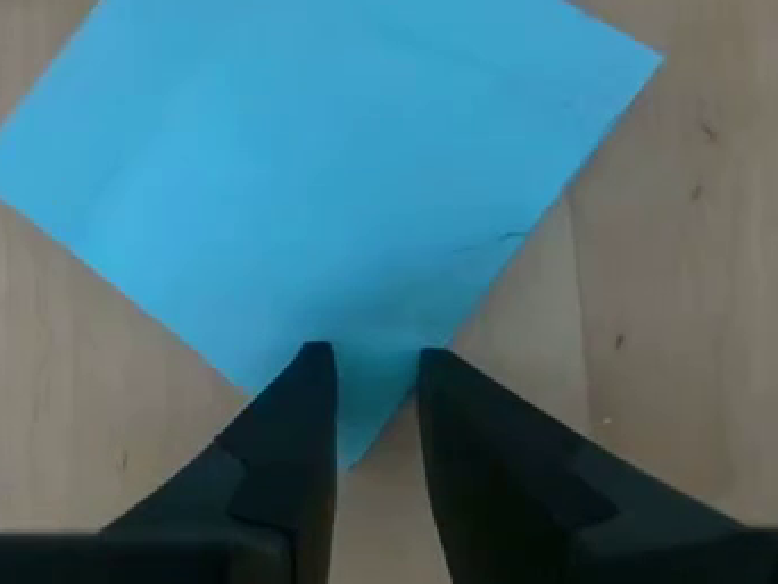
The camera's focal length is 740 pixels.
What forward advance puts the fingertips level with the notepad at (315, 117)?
0.009 m.
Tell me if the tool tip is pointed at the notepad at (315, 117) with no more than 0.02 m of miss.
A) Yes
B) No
B) No
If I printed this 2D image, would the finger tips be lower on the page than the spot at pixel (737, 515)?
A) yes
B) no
B) no
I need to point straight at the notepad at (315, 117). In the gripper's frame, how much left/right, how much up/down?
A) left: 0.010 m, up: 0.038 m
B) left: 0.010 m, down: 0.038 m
A) left: 0.010 m, up: 0.038 m
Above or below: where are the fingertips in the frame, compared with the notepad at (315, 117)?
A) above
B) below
B) below
